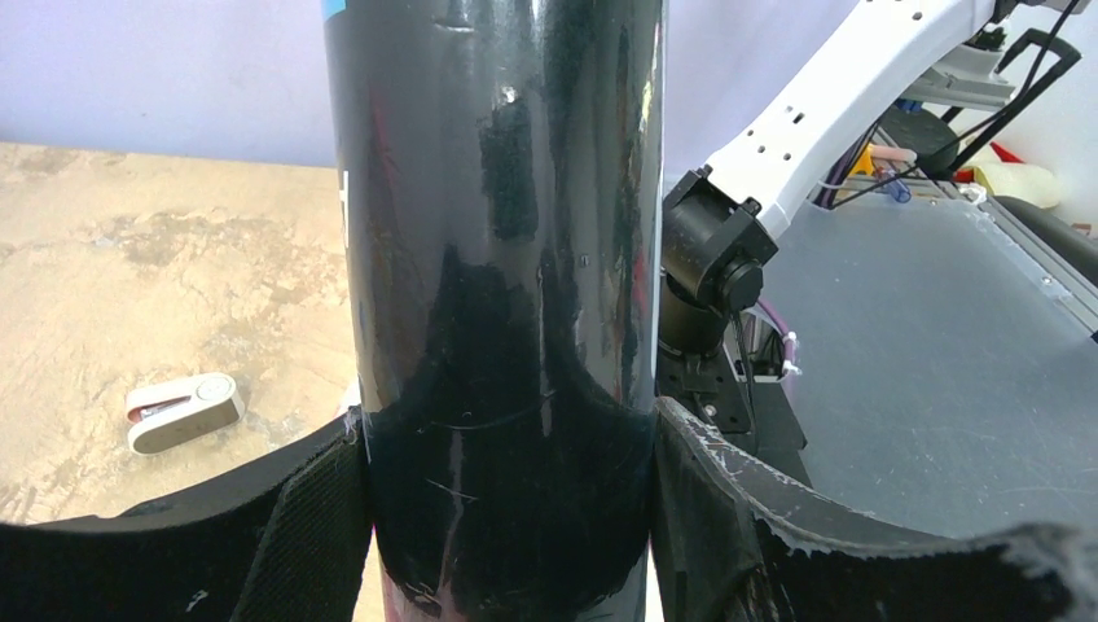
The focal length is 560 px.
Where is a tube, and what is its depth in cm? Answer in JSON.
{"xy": [497, 93], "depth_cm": 7.9}
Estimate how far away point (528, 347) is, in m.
0.091
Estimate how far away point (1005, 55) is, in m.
1.059
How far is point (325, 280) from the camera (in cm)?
49.4
